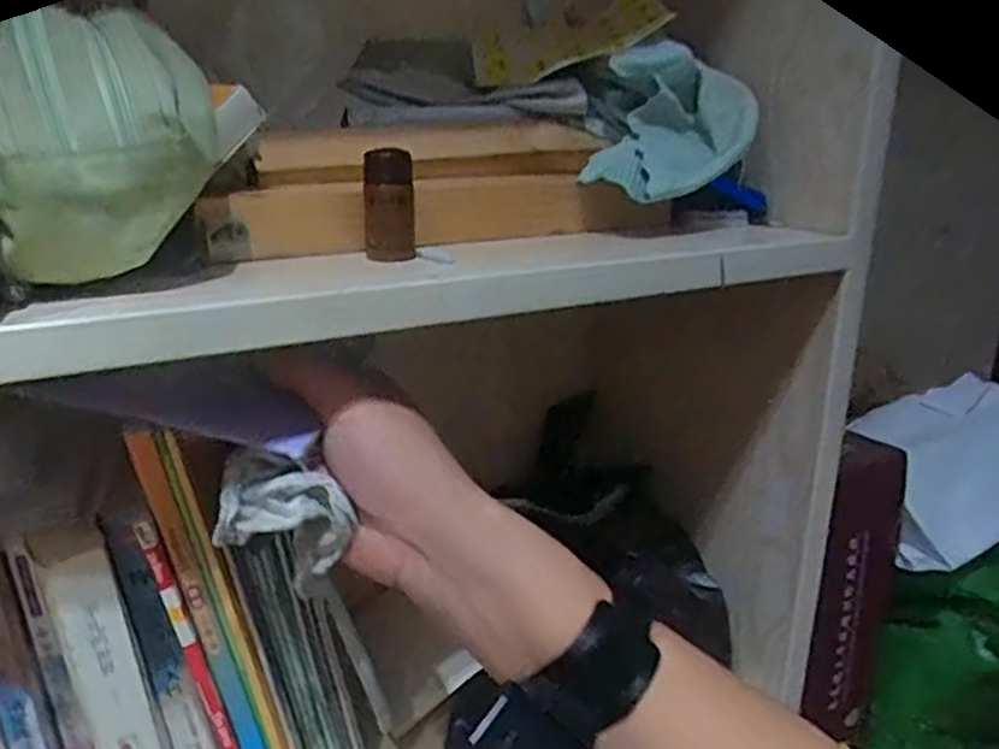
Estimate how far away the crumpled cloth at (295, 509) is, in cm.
34.4
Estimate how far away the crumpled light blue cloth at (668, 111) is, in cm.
44.6
